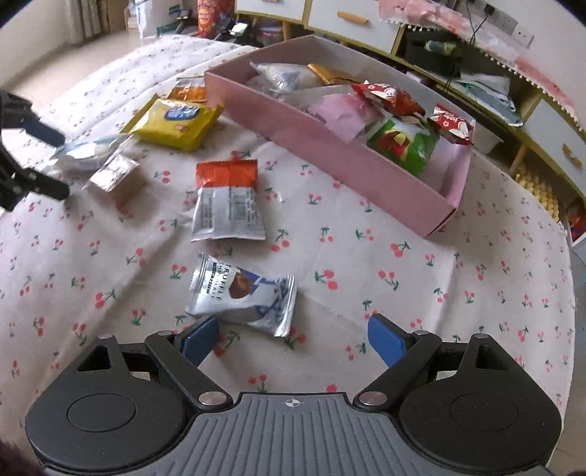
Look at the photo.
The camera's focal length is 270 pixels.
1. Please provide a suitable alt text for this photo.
A robotic gripper faces small wrapped packets scattered on a floral-patterned surface beside an open box holding more packets.
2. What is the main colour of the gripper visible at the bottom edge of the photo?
Black
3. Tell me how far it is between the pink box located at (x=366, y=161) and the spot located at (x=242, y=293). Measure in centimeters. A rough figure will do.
13cm
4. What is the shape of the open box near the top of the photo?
The open box is rectangular.
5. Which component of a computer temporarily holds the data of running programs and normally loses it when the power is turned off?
Random-access memory (RAM)
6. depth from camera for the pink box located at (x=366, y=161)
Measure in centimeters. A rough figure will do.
19cm
